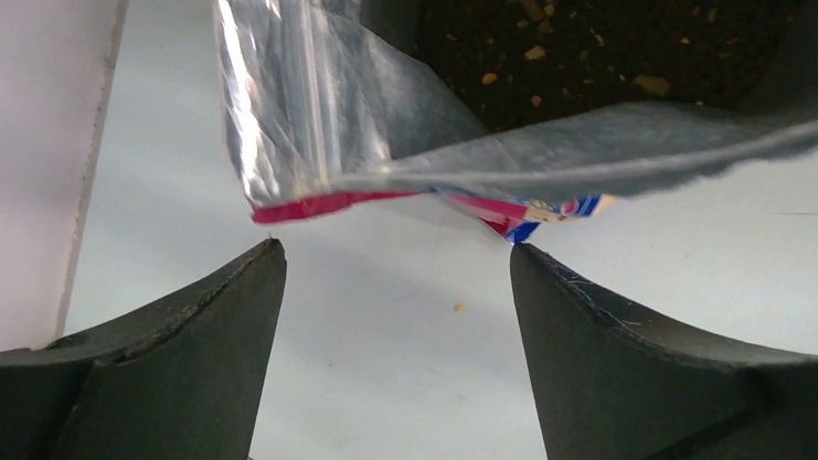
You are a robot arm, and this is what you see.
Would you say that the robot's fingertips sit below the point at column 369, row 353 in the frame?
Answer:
nope
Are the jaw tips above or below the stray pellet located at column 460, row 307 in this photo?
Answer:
above
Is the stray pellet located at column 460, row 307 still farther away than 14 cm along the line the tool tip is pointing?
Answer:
nope
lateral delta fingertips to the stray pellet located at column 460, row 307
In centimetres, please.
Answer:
right 5.6 cm
